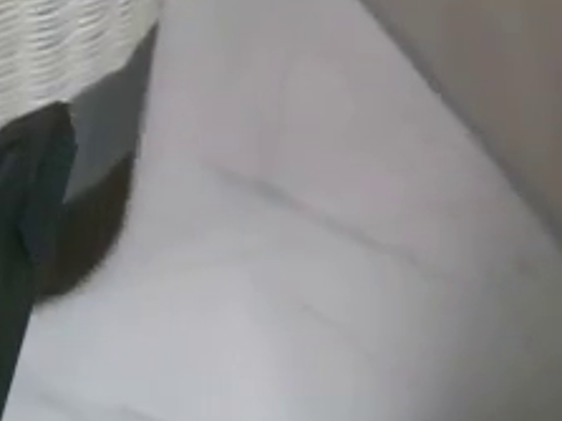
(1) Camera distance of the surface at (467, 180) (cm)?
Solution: 118.1 cm
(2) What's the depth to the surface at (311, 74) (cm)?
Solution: 124.1 cm
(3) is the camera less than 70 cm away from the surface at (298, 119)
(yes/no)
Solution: no
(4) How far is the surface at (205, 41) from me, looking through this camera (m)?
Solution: 1.215 m
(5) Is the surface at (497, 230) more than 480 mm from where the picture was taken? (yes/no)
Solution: yes
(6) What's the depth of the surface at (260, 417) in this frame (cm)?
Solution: 86.0 cm
